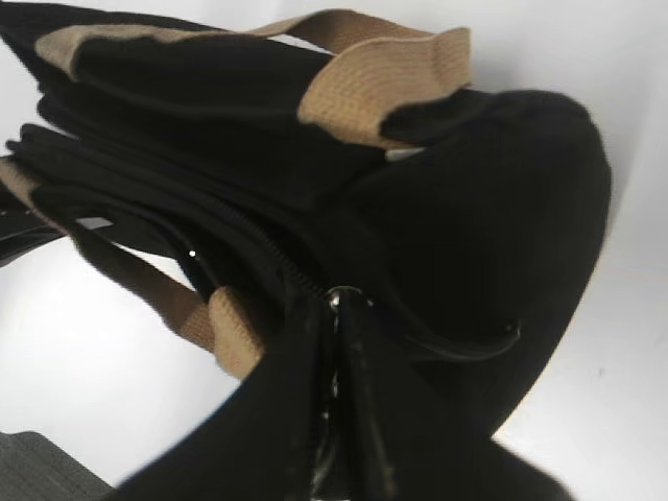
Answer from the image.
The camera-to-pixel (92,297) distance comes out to 43.5cm.
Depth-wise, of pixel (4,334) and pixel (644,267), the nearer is pixel (644,267).
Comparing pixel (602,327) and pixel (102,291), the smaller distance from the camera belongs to pixel (602,327).
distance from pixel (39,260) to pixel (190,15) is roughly 25.9cm
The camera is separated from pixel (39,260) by 47.1cm.
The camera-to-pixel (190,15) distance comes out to 41.0cm.
